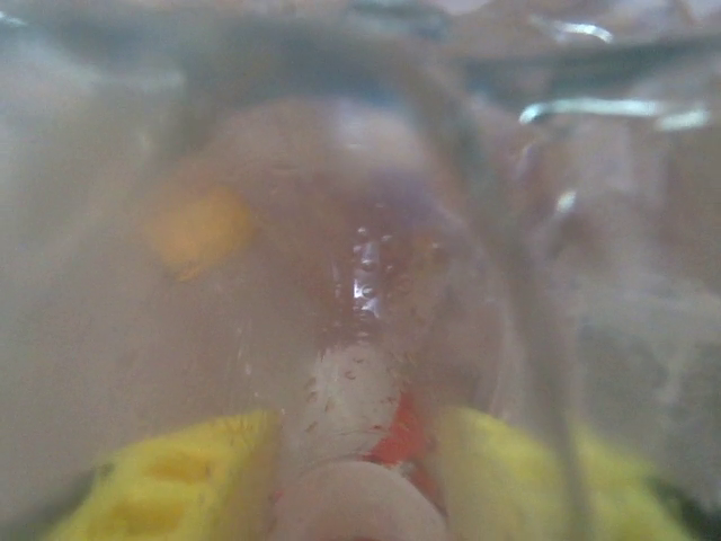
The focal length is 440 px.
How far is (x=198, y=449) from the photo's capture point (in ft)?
0.235
